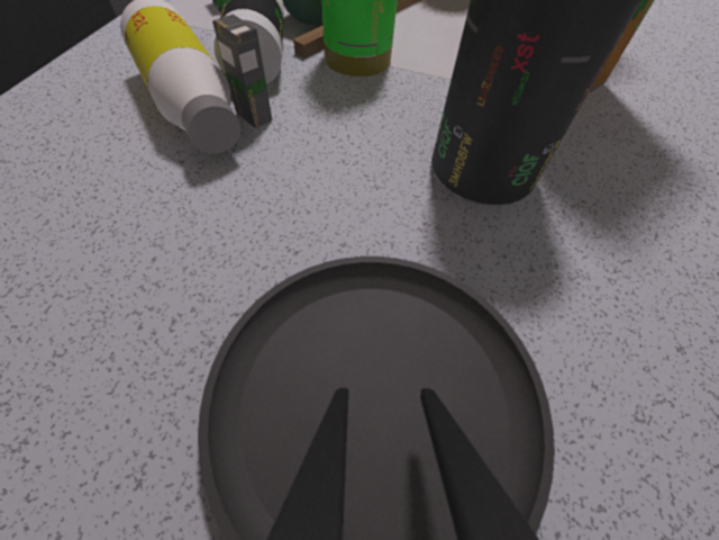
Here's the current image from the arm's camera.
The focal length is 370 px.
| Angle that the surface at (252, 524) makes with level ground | 39° |
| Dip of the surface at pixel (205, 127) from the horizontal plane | 90° |
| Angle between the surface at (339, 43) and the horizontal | 90° |
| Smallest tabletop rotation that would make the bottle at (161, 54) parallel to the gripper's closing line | 59° |
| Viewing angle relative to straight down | 34° |
